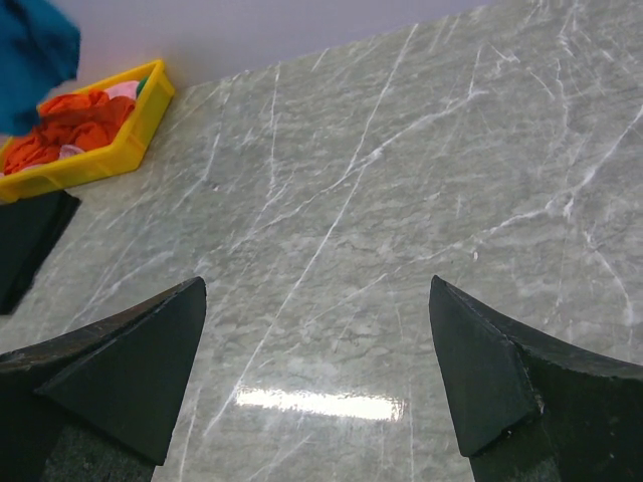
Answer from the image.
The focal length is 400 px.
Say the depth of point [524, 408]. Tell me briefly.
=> Somewhere near 75 millimetres.
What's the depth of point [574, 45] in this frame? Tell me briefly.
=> It's 459 millimetres away.
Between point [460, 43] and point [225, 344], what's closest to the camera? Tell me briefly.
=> Point [225, 344] is closer to the camera.
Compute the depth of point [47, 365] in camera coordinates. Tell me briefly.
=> Approximately 70 millimetres.
